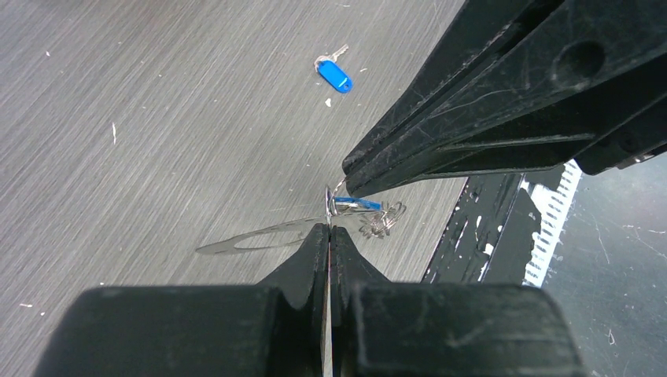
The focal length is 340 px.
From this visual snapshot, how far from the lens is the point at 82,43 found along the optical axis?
15.31 inches

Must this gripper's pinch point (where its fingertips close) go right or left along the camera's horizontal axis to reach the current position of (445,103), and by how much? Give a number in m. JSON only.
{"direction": "right", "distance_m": 0.033}

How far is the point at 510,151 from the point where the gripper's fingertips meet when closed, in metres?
0.079

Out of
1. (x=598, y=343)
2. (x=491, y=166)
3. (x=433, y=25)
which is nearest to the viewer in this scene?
(x=491, y=166)

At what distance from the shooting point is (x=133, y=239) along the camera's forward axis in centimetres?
34.7

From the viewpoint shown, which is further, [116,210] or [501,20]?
[116,210]

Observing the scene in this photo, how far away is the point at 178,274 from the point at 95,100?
0.217 metres

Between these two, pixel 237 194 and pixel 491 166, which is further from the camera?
pixel 237 194

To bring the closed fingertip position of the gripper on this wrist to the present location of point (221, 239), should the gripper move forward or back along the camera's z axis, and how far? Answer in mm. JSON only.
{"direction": "forward", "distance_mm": 209}

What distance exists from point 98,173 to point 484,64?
0.397 metres

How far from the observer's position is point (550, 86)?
0.074m

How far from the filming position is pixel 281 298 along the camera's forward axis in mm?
42

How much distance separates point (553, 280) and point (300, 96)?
36.5 centimetres

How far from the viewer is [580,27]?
0.220 feet

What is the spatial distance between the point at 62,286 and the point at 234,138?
0.224m

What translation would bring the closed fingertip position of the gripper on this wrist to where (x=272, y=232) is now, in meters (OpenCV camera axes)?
(-0.063, 0.028, 0.216)

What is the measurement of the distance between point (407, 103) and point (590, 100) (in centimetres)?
5.2

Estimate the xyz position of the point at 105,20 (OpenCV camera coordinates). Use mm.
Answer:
(-271, -203, 399)

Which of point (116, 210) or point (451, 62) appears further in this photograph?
point (116, 210)

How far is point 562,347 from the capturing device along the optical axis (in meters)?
0.031

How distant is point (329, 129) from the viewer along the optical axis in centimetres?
40.1

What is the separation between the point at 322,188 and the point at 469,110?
300 millimetres

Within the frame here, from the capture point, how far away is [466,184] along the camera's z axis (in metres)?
0.407

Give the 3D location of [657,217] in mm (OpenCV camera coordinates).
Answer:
(409, 33, 424)

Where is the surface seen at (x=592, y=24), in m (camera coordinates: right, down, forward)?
(0.051, -0.032, 0.065)

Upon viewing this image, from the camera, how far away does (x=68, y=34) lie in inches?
15.33

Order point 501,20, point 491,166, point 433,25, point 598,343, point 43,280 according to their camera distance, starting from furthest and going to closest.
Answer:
point 433,25, point 598,343, point 43,280, point 491,166, point 501,20
